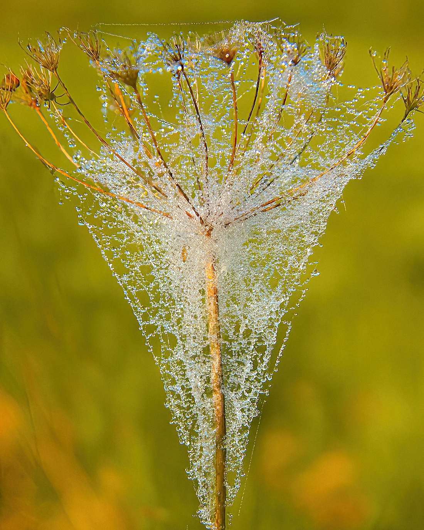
Query: Find the distance between the thin branch @ (x=162, y=157) and the camera.
Result: 3.9 in
